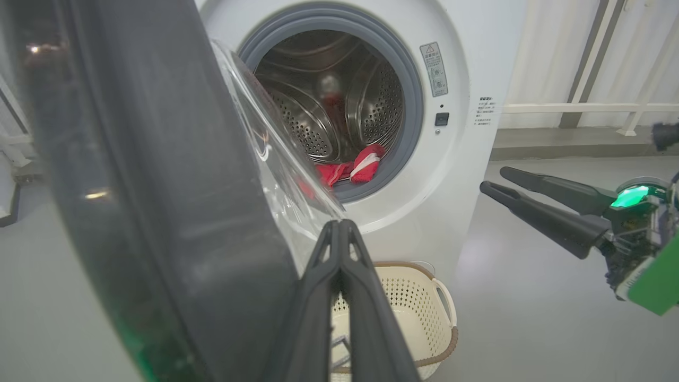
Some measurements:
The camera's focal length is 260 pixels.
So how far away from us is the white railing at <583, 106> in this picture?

about 1246 millimeters

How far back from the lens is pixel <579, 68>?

about 1178 millimeters

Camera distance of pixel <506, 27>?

about 347 millimeters

